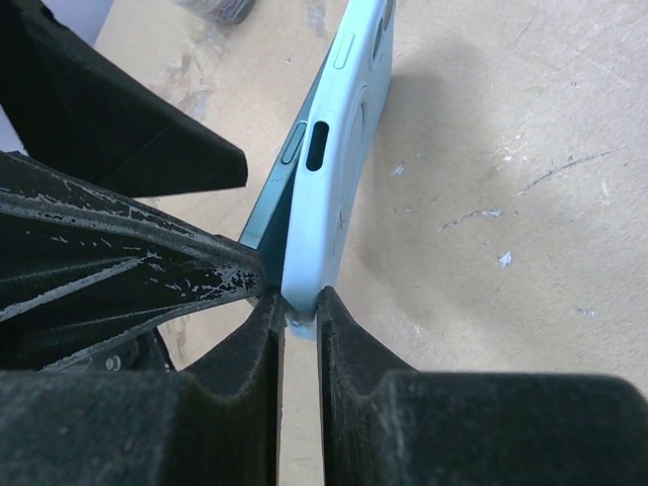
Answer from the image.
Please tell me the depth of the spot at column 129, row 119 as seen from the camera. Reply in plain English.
The spot at column 129, row 119 sits 148 mm from the camera.
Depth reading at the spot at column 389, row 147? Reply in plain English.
The z-distance from the camera to the spot at column 389, row 147 is 238 mm.
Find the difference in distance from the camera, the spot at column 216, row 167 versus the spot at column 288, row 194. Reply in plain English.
The front-to-back separation from the spot at column 288, row 194 back to the spot at column 216, row 167 is 24 mm.
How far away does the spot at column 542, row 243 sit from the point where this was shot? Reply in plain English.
The spot at column 542, row 243 sits 188 mm from the camera.
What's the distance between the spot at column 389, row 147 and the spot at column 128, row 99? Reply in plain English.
The straight-line distance between the spot at column 389, row 147 and the spot at column 128, row 99 is 137 mm.
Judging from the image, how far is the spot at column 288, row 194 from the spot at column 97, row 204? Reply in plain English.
As the crow flies, the spot at column 288, row 194 to the spot at column 97, row 204 is 60 mm.
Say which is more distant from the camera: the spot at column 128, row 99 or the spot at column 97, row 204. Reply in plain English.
Of the pair the spot at column 128, row 99 and the spot at column 97, row 204, the one farther out is the spot at column 128, row 99.
